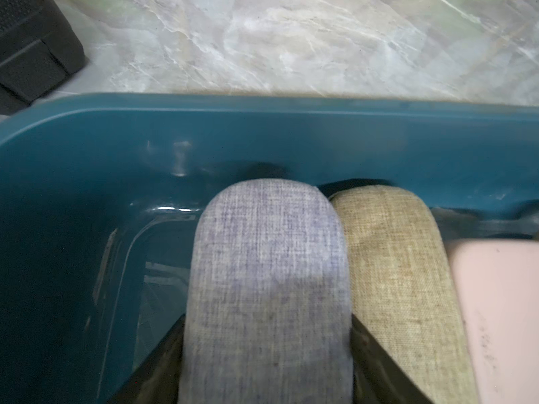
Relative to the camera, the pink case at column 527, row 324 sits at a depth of 10.7 centimetres.
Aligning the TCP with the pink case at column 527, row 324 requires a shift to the right.
